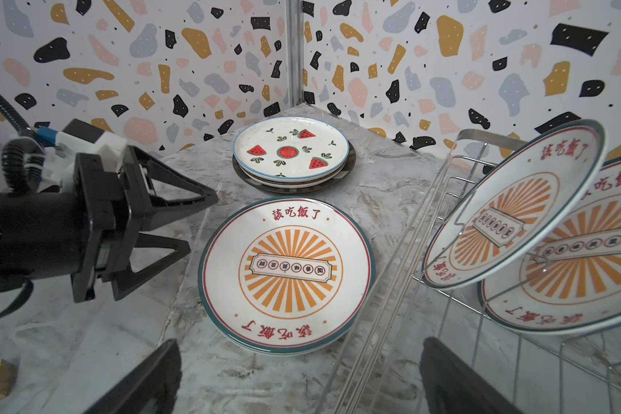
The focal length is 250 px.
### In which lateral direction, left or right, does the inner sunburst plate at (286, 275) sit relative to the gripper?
Left

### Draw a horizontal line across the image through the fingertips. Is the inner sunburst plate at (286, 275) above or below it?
Above

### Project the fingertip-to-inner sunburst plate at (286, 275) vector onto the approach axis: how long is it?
16.2 centimeters

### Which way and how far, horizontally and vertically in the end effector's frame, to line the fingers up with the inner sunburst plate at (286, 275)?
Left: 1.5 centimeters, then down: 10.4 centimeters

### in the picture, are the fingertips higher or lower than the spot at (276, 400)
Higher

